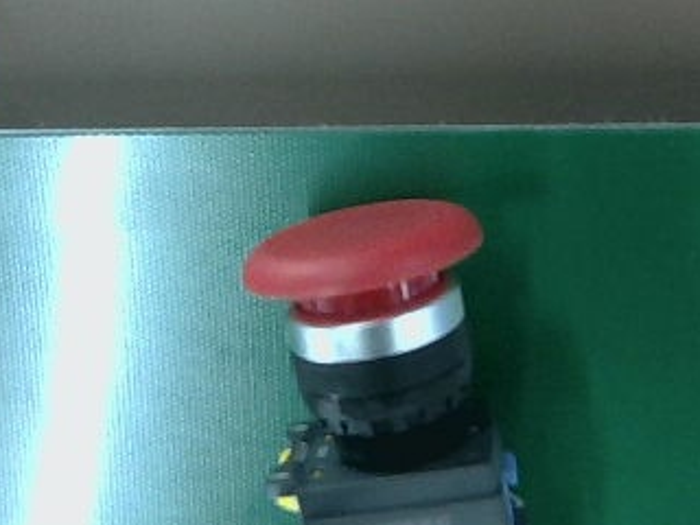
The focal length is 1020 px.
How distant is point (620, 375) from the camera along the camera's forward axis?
183 millimetres

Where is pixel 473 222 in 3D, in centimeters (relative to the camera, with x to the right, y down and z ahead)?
(2.1, -0.7, 17.2)

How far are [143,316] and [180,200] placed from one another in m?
0.023

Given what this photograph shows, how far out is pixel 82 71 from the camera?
0.264 meters

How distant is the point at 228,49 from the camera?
0.258 m

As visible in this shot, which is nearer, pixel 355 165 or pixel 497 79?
pixel 355 165

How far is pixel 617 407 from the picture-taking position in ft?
0.604

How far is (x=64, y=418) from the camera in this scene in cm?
20.0

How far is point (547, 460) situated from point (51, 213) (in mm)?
103

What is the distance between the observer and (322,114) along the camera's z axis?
0.256m

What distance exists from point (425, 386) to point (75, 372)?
71 mm

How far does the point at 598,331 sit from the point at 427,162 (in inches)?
1.72

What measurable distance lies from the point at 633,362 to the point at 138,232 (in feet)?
0.309

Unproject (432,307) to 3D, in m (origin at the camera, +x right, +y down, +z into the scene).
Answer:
(0.013, 0.007, 0.167)

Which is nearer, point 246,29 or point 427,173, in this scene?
point 427,173

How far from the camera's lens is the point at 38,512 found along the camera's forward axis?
203 mm

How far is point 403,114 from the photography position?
0.253m

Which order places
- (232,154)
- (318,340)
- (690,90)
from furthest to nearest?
1. (690,90)
2. (232,154)
3. (318,340)

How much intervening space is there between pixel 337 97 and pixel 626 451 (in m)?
0.117

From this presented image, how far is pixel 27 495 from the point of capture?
0.203 meters

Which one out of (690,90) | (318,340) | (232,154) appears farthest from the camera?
(690,90)

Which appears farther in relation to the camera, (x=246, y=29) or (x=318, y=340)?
(x=246, y=29)

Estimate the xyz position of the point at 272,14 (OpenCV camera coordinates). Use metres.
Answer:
(-0.019, -0.062, 0.255)
